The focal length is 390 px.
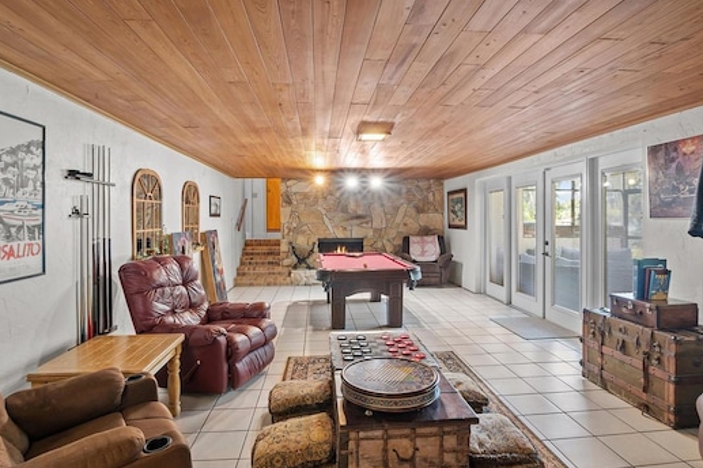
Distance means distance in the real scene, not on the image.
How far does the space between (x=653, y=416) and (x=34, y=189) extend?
4423 mm

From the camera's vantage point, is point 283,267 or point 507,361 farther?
point 283,267

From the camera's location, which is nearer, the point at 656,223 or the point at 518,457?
the point at 518,457

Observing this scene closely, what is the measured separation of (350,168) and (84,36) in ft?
16.2

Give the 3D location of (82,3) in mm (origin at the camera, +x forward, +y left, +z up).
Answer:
(1545, 1087, 931)

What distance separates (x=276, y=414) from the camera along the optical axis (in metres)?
2.53

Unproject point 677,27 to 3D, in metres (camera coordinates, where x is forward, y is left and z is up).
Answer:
(1.82, -1.48, 0.94)

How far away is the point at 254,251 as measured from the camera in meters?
9.27

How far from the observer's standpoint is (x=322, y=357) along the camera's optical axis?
13.1ft

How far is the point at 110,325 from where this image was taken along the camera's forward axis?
3275mm

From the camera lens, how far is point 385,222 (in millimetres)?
8606

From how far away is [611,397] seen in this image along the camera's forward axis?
3.19 metres

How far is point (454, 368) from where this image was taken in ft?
12.2

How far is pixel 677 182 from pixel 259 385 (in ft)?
12.6

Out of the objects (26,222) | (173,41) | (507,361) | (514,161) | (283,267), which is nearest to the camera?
(173,41)

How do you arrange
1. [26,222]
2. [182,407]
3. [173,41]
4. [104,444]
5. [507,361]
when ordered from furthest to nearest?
[507,361] → [182,407] → [26,222] → [173,41] → [104,444]

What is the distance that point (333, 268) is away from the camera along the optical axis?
5.04m

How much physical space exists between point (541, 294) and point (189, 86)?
16.5 feet

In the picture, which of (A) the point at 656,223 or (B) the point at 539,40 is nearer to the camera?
(B) the point at 539,40

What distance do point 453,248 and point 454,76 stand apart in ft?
20.4

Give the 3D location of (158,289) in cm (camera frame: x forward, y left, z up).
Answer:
(331, 164, -47)

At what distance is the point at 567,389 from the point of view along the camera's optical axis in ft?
10.9

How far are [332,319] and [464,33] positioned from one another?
3.81 meters
